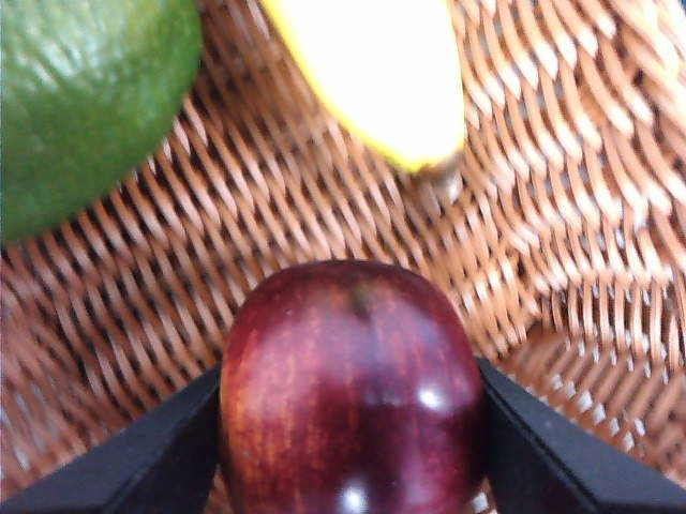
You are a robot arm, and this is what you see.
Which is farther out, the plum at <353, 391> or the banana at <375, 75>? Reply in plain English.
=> The banana is more distant.
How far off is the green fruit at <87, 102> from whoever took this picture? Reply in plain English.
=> I'd say 96 millimetres.
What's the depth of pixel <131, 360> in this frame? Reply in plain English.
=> Somewhere near 146 millimetres.
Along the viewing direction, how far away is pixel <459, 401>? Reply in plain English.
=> That's 88 millimetres.
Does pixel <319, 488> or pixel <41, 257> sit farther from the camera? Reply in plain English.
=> Pixel <41, 257>.
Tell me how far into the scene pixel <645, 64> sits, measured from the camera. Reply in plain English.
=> I'd say 100 millimetres.
